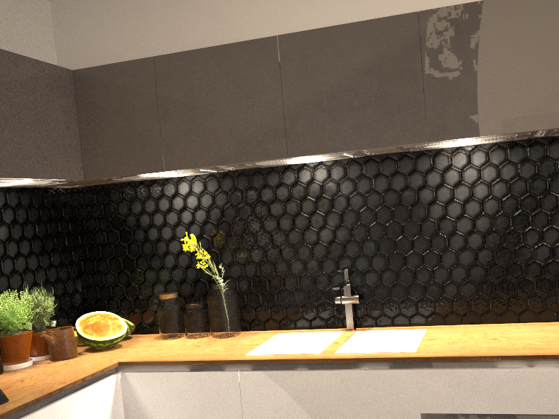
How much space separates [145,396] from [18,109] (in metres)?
1.33

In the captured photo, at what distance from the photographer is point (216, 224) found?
3249 mm

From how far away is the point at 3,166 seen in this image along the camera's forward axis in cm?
261

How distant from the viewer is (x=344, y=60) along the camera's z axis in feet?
8.75

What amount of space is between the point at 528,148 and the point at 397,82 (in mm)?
685

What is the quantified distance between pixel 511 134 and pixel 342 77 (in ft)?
2.40

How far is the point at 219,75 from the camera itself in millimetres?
2853

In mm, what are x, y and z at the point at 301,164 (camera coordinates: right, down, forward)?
(109, -219, 3094)

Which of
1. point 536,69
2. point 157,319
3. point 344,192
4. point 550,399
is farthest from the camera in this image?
point 157,319

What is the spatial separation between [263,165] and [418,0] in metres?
1.04

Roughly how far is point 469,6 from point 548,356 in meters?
1.38

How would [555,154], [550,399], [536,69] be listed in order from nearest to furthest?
[550,399], [536,69], [555,154]

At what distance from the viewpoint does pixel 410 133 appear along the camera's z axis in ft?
8.47

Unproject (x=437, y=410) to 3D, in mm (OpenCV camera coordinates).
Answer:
(601, 761, 2319)

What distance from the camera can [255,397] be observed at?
2.56 meters

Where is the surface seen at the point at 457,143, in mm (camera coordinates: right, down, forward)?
(765, -285, 2684)

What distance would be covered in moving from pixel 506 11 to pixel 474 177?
2.39 feet

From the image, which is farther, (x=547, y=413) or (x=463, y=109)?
(x=463, y=109)

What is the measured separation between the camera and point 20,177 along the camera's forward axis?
2.69 meters

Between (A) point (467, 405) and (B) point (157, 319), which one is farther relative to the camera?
(B) point (157, 319)

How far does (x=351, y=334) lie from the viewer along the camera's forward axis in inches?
113

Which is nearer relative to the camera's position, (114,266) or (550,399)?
(550,399)

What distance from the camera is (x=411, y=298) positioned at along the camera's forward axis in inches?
115
